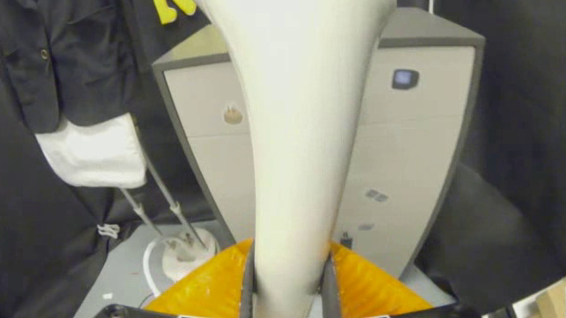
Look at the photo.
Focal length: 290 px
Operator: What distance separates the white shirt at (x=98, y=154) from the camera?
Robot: 21.5in
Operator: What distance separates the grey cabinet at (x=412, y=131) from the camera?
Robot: 18.2in
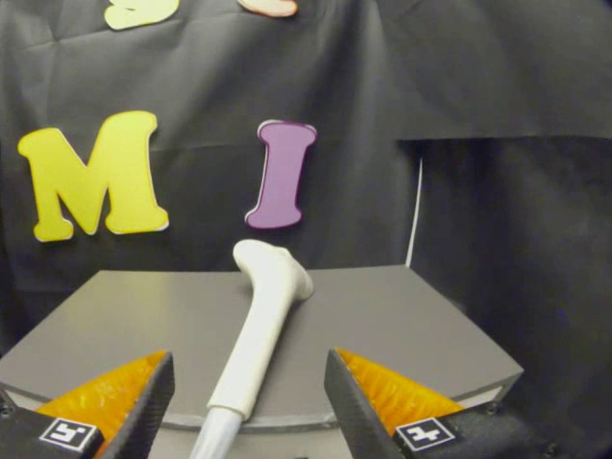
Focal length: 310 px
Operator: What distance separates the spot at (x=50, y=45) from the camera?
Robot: 15.7in
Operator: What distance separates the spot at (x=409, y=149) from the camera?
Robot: 25.8in
